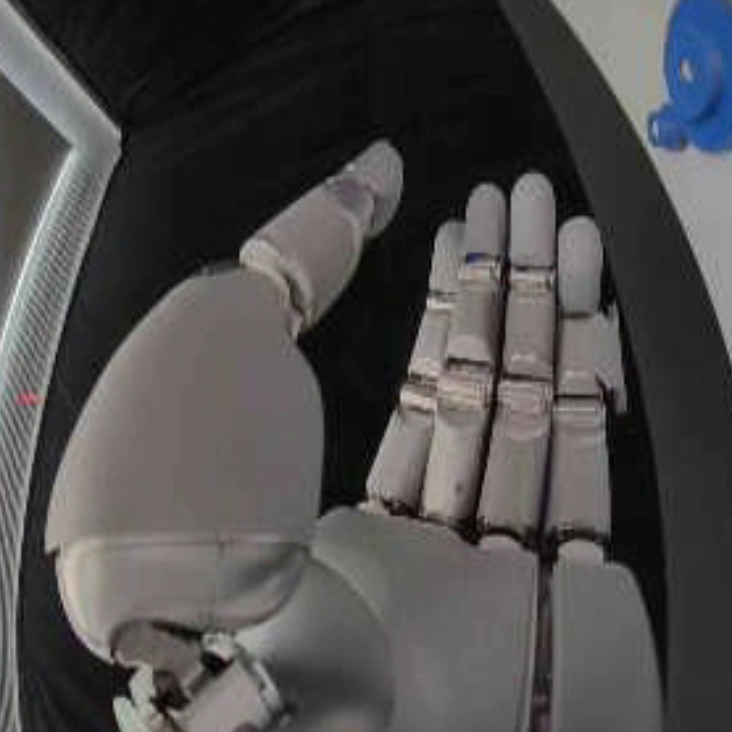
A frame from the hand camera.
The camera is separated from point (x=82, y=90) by 1045 mm.
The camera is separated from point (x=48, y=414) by 938 mm.
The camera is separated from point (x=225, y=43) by 1009 mm.
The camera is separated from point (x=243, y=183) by 807 mm.
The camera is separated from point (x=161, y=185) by 967 mm.
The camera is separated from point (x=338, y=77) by 781 mm.
